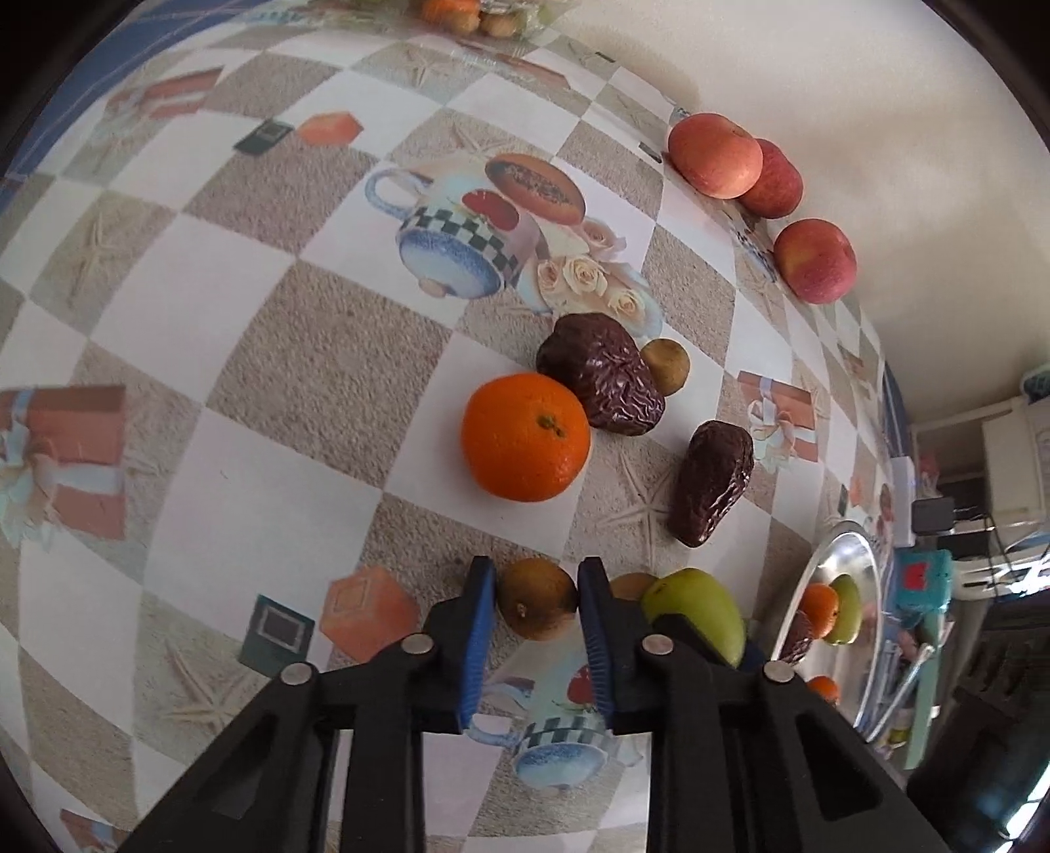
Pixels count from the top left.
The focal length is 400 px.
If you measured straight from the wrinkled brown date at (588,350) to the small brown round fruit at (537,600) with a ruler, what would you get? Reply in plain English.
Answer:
Going straight from the wrinkled brown date at (588,350) to the small brown round fruit at (537,600) covers 77 mm.
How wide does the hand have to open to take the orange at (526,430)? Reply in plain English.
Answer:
For the orange at (526,430), the width is 37 mm.
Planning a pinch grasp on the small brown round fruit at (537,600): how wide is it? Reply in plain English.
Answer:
A gripper closing on the small brown round fruit at (537,600) needs an opening of about 24 mm.
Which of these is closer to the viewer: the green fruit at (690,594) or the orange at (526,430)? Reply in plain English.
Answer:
Of the green fruit at (690,594) and the orange at (526,430), the camera is closer to the orange.
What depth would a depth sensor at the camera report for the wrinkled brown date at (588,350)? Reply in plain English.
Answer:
The distance between the lens and the wrinkled brown date at (588,350) is 122 mm.
